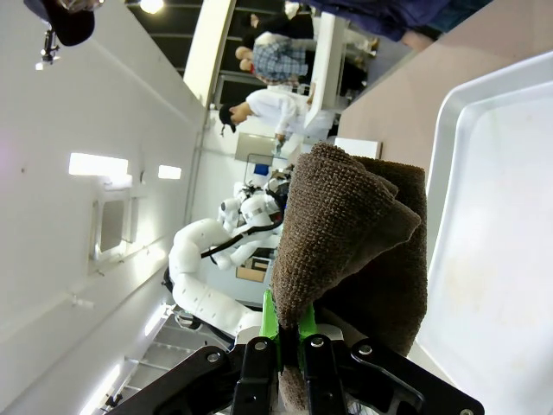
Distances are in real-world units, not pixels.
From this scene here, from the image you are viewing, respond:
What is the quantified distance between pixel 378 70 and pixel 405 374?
370.5cm

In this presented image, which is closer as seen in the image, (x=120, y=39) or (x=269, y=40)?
(x=120, y=39)

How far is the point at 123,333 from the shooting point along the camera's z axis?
11.289 ft

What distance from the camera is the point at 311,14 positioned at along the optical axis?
336.5cm

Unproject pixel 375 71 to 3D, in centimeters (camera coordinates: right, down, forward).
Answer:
(115.4, -164.4, 331.8)

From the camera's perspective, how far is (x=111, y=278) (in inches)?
119.73

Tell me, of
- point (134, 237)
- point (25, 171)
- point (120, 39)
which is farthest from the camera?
point (134, 237)

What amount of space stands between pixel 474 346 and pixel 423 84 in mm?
423

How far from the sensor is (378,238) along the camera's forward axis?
110 mm

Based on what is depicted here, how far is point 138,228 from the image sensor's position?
3.646 metres

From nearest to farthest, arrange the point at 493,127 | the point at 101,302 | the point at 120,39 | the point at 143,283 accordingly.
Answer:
the point at 493,127 → the point at 120,39 → the point at 101,302 → the point at 143,283

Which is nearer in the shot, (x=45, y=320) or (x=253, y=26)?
(x=45, y=320)

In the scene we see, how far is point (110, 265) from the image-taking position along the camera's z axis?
9.868 ft

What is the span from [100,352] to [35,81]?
2731mm

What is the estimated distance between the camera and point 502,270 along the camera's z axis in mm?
254

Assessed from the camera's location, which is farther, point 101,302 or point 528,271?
point 101,302

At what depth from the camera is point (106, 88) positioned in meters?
2.399

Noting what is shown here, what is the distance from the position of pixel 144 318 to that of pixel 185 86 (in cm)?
351.1

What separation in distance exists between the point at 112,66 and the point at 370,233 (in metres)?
3.034

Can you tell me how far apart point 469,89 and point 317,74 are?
1777 millimetres

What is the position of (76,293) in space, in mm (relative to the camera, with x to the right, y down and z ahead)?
(-1778, 720, 2359)

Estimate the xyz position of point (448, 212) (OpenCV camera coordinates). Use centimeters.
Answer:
(22.4, 0.0, 36.9)

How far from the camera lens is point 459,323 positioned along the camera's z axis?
30.4 centimetres
